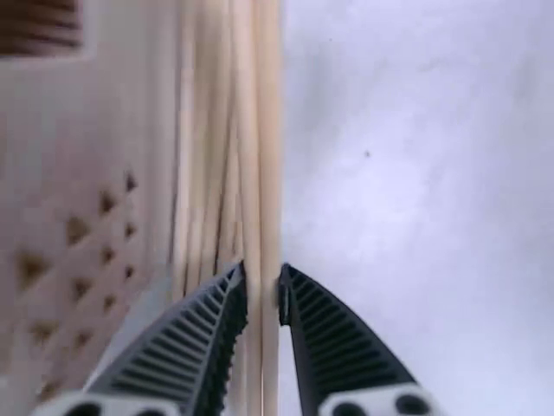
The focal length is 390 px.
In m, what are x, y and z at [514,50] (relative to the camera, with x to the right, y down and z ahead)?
(0.078, -0.049, 0.125)

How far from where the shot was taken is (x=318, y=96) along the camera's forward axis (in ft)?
0.434

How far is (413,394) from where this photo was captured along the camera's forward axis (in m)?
0.079

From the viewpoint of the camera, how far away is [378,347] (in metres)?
0.094

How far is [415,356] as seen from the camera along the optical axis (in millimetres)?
176

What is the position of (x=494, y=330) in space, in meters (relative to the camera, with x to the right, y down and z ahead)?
(0.098, 0.055, 0.170)

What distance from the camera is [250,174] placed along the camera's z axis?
0.415 feet

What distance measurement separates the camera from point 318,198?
0.486ft

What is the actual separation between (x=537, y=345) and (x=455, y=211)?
8.0 cm

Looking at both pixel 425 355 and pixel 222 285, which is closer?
pixel 222 285

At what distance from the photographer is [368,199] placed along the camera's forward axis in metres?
0.148

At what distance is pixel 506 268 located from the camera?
15.8cm

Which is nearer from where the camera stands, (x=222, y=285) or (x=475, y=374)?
(x=222, y=285)

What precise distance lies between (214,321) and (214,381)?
1.8 cm

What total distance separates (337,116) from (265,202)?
0.126 ft

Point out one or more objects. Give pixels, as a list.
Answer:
- basket (86, 156)

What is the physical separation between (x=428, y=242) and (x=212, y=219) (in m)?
0.085
